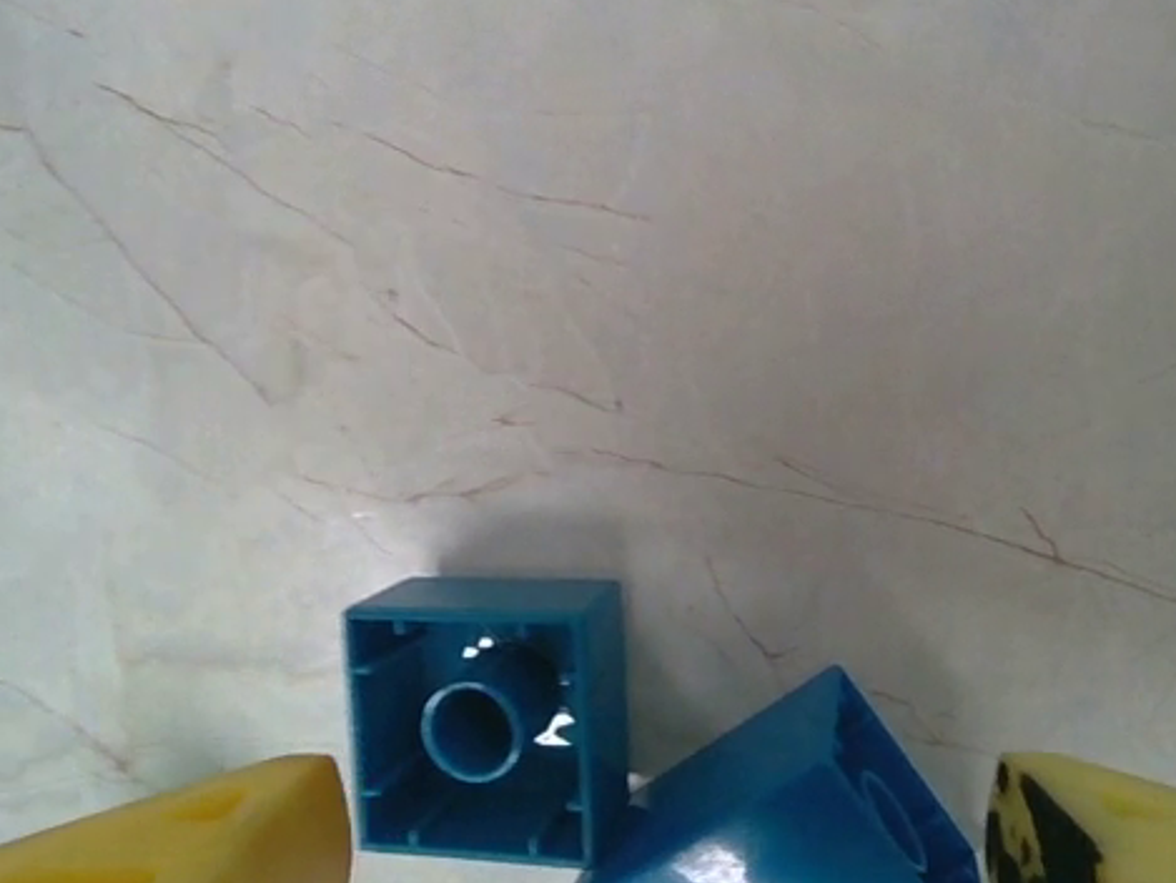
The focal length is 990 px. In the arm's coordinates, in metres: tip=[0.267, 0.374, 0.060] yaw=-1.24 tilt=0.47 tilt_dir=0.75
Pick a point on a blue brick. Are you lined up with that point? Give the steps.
Blue brick: at (487, 681)
Where the gripper would land: (729, 676)
Gap right in the image ≈ -0.027 m
Gap up in the image ≈ 0.003 m
Image right, in the arm's axes = (cos(yaw), sin(yaw)) = (cos(-1.24), sin(-1.24)) = (0.325, -0.946)
Image up, in the arm's axes = (-sin(yaw), cos(yaw)) = (0.946, 0.325)
Move = gap right * image right + gap up * image up = -0.027 * (0.325, -0.946) + 0.003 * (0.946, 0.325) = (-0.006, 0.027) m
New position = tip + move = (0.267, 0.374) + (-0.006, 0.027) = (0.261, 0.401) m
Distance to move = sqrt((-0.006)^2 + 0.027^2) = 0.028 m
Lined up (within 0.02 m)? 0.028 >= 0.02, so no
